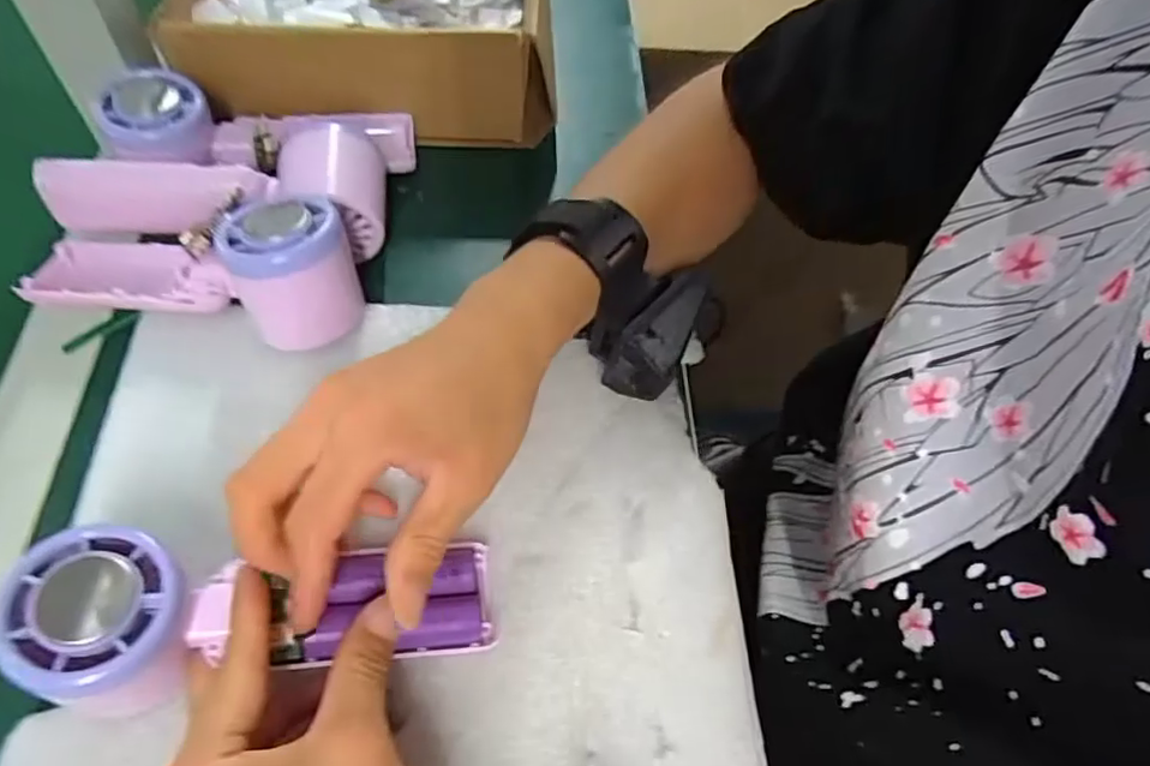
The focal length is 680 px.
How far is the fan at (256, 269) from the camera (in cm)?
33.0
